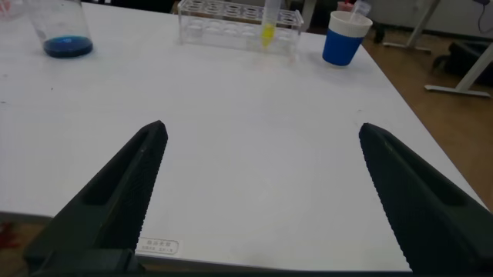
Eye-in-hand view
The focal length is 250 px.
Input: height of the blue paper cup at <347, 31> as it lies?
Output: It's 9.3 cm tall.
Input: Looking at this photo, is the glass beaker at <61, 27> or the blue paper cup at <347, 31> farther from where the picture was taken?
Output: The blue paper cup is the farther one.
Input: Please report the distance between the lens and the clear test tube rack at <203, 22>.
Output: Roughly 53.9 cm.
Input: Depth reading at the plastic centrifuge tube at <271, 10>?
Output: Somewhere near 46.8 cm.
